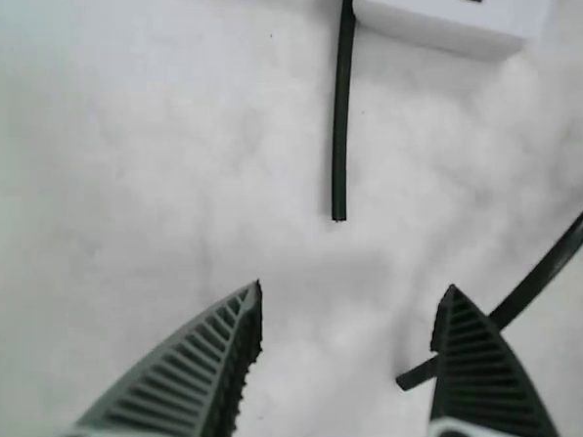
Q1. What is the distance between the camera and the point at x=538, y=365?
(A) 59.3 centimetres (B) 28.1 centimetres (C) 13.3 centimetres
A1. C

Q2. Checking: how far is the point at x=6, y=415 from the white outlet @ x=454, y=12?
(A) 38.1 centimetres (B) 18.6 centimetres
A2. B

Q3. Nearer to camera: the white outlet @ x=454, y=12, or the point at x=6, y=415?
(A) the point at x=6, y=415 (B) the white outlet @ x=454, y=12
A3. B

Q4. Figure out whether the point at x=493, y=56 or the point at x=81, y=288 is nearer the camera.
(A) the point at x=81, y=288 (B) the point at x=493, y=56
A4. B

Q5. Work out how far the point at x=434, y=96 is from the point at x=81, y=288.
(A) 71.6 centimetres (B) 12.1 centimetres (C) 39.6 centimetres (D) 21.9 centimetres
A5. B

